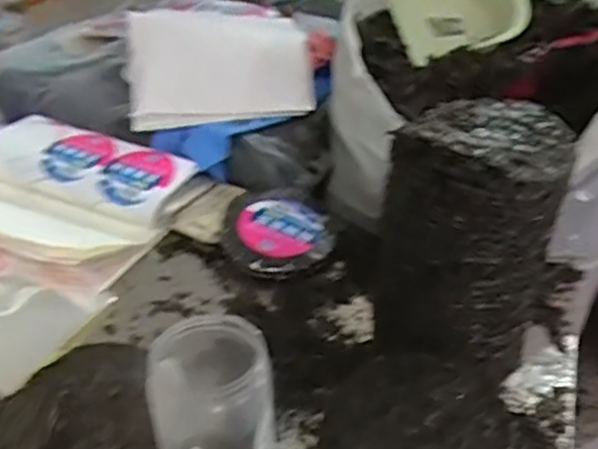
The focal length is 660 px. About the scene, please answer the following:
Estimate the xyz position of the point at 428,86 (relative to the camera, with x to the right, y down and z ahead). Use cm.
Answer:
(22.0, -23.6, 113.3)

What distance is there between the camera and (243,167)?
4.067 feet

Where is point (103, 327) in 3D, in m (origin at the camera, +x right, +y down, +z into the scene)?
(-0.295, 0.155, 0.982)

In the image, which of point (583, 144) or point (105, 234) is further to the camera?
point (105, 234)

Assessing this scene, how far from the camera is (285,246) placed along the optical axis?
43.26 inches

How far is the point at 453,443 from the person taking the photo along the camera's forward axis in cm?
71.3

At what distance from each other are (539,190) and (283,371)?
403 mm

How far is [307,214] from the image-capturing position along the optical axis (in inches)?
45.22

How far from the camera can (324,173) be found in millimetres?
1273

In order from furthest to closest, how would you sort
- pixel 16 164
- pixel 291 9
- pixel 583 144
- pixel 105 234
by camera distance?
pixel 291 9
pixel 16 164
pixel 105 234
pixel 583 144

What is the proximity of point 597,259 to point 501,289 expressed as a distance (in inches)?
16.94

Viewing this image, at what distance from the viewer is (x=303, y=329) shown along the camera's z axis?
994 millimetres

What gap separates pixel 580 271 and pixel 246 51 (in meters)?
0.857

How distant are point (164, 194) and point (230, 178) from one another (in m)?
0.143

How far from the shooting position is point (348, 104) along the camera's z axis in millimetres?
1097

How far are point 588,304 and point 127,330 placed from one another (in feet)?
2.663

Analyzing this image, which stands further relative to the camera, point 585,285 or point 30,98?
point 30,98

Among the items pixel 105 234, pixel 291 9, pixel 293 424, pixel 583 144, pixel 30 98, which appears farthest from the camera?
pixel 291 9

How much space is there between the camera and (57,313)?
3.372ft

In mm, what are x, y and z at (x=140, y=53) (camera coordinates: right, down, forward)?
(-335, -360, 1398)

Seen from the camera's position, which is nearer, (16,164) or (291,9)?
(16,164)

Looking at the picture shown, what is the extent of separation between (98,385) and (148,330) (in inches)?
5.60

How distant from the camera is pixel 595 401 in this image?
66.63 inches
